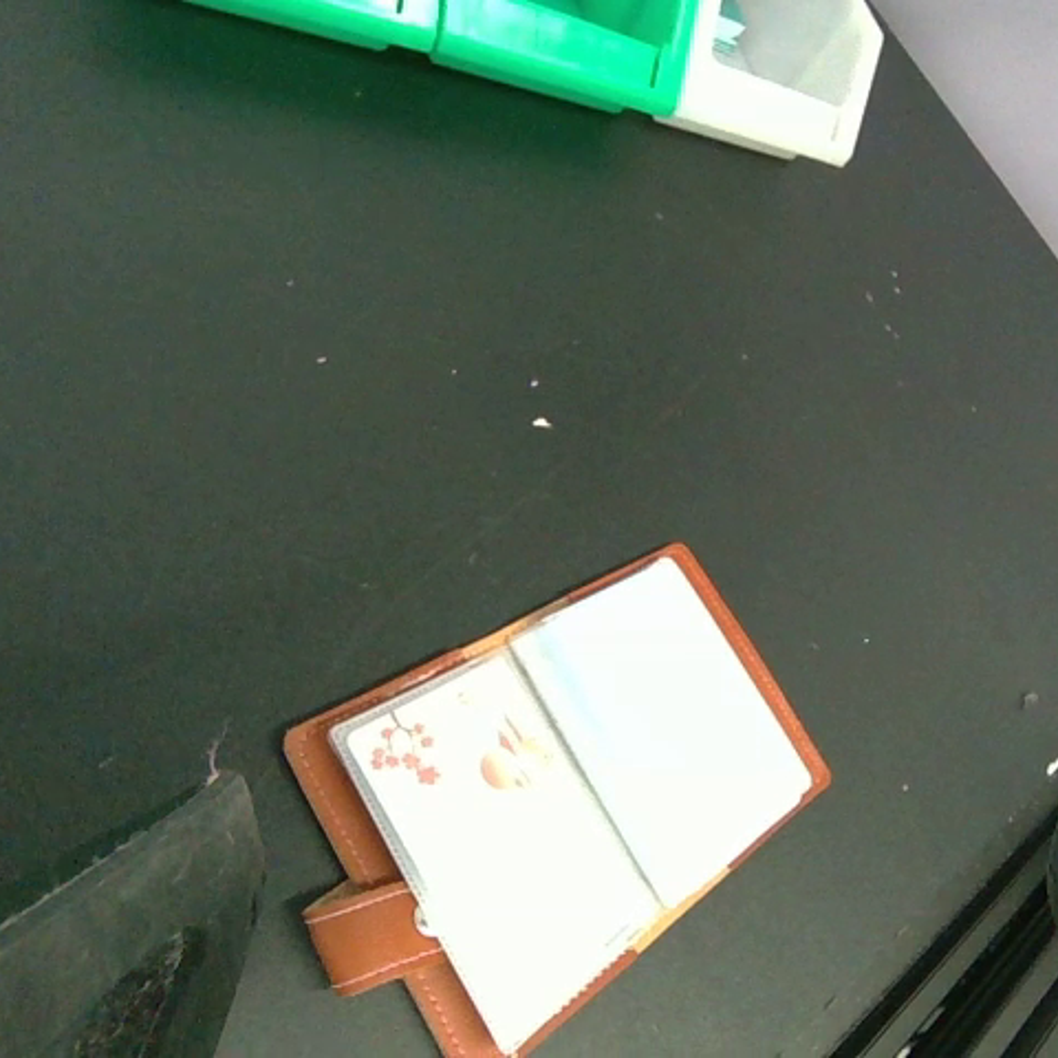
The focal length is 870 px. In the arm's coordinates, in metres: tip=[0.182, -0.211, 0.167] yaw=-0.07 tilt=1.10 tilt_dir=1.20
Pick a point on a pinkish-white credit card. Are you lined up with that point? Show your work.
Pinkish-white credit card: at (499, 847)
Going straight down, the gripper lands at: (349, 964)
Error right in the image: about 0.035 m
Error up in the image: about 0.032 m
Image right, in the arm's axes = (cos(yaw), sin(yaw)) = (cos(-0.07), sin(-0.07)) = (0.998, -0.070)
Image up, in the arm's axes = (-sin(yaw), cos(yaw)) = (0.070, 0.998)
Move = error right * image right + error up * image up = 0.035 * (0.998, -0.070) + 0.032 * (0.070, 0.998) = (0.037, 0.029) m
Goal = tip + move = (0.182, -0.211) + (0.037, 0.029) = (0.219, -0.182) m
Distance to move = sqrt(0.037^2 + 0.029^2) = 0.047 m
Lined up (within 0.02 m)? 0.047 >= 0.02, so no
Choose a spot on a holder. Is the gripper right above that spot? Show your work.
Holder: at (772, 739)
Going straight down, the gripper lands at: (349, 964)
Error right in the image: about 0.128 m
Error up in the image: about 0.079 m
Image right, in the arm's axes = (cos(yaw), sin(yaw)) = (cos(-0.07), sin(-0.07)) = (0.998, -0.070)
Image up, in the arm's axes = (-sin(yaw), cos(yaw)) = (0.070, 0.998)
Move = error right * image right + error up * image up = 0.128 * (0.998, -0.070) + 0.079 * (0.070, 0.998) = (0.133, 0.070) m
Goal = tip + move = (0.182, -0.211) + (0.133, 0.070) = (0.315, -0.141) m
Distance to move = sqrt(0.133^2 + 0.070^2) = 0.150 m
Lined up (within 0.02 m)? 0.150 >= 0.02, so no
